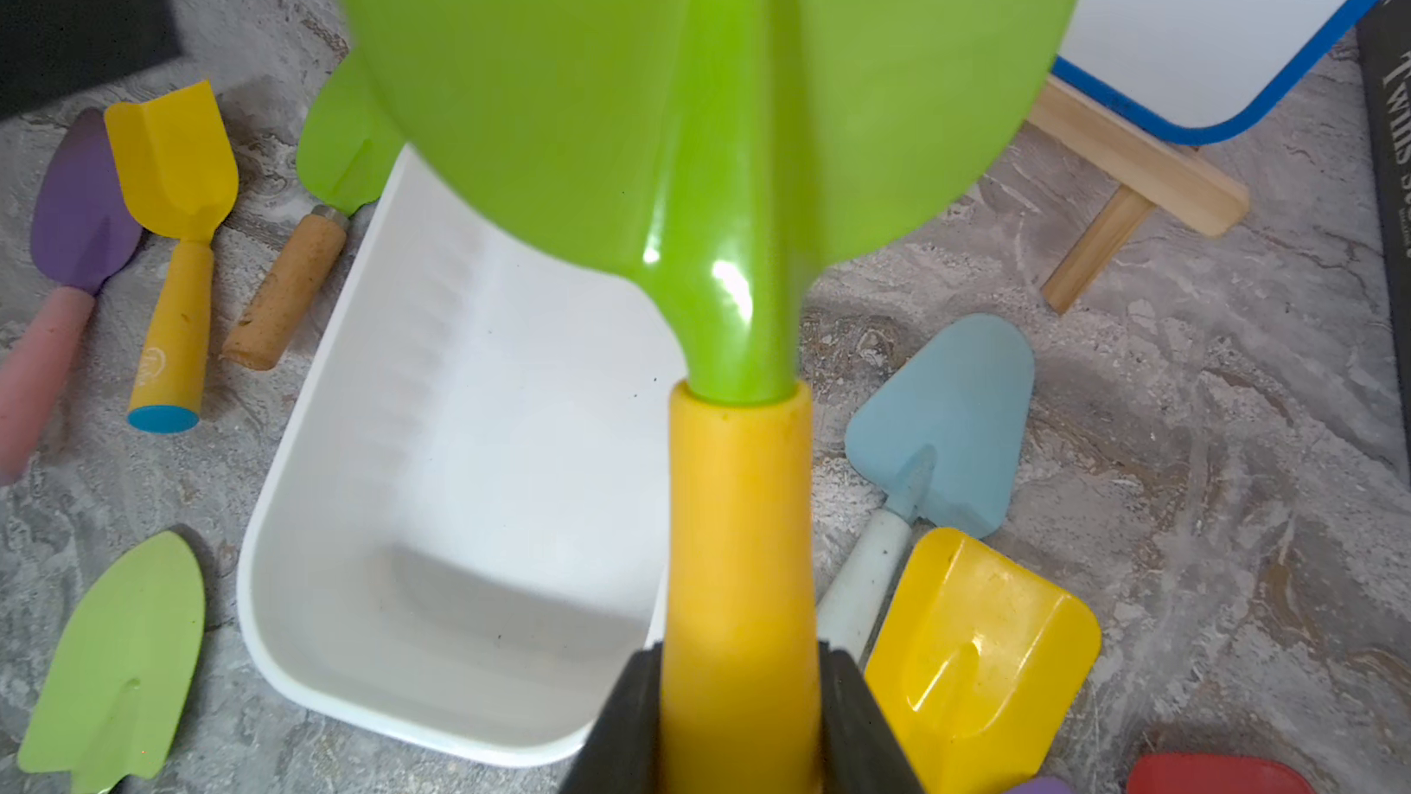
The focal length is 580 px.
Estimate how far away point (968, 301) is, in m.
0.288
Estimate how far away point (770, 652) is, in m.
0.066
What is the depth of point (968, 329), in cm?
26.5
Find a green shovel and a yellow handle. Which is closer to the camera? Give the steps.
Green shovel: pixel (124, 665), depth ≈ 26.7 cm
Yellow handle: pixel (740, 787), depth ≈ 6.2 cm
Comparison: 6.2 < 26.7
Closer to the camera: yellow handle
